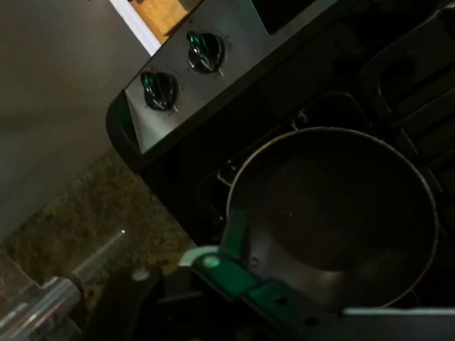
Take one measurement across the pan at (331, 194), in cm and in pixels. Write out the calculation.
Real span ~ 20.1 cm
Edge pixels: (239, 171), (431, 260)
Apparent span = sqrt((431 - 239)**2 + (260 - 171)**2) = 212 px
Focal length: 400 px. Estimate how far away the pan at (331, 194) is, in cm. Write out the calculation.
Distance = focal length * real span / apparent span = 400 * 20.1 / 212 = 37.9 cm
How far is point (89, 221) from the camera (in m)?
0.580
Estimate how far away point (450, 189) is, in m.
0.415
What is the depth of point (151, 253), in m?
0.575
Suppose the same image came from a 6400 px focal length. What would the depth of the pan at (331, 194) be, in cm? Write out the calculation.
Distance = focal length * real span / apparent span = 6400 * 20.1 / 212 = 606.8 cm
